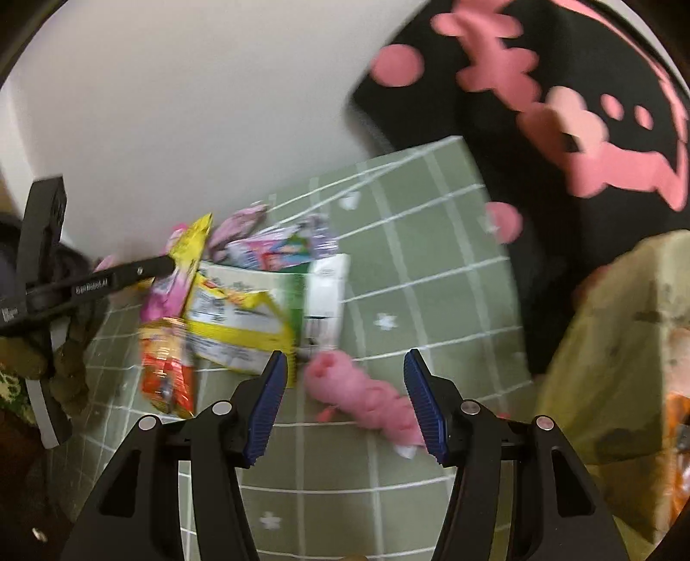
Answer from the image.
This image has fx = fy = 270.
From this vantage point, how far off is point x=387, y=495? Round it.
About 13cm.
